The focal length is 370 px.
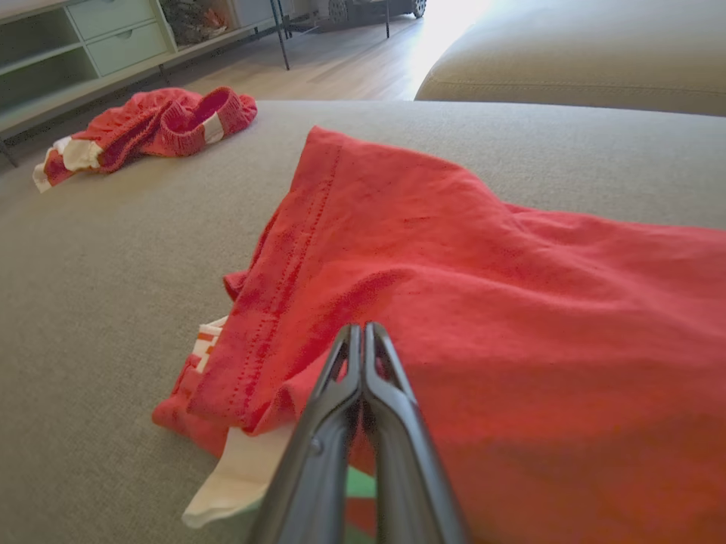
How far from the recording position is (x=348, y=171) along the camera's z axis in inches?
6.73

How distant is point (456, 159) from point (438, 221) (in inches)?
5.19

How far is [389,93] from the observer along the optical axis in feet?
5.162

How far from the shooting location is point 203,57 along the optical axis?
2.568 m

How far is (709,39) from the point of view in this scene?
510 mm

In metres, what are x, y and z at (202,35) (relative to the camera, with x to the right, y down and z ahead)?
(-0.944, -1.395, 2.165)

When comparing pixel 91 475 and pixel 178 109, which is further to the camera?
pixel 178 109

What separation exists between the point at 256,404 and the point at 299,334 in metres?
0.027

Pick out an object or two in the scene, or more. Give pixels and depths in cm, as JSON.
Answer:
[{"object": "red cloth", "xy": [551, 302], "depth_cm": 11.3}]

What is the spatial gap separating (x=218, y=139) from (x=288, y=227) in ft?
0.832

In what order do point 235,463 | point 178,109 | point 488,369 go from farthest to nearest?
1. point 178,109
2. point 235,463
3. point 488,369

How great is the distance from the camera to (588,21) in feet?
2.063

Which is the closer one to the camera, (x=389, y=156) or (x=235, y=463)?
(x=235, y=463)

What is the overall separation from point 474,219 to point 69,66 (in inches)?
94.59

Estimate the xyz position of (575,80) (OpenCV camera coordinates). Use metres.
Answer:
(0.288, -0.261, 0.512)

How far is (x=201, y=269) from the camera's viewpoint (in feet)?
0.721

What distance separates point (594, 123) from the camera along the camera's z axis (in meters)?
0.285

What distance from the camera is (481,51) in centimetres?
59.5
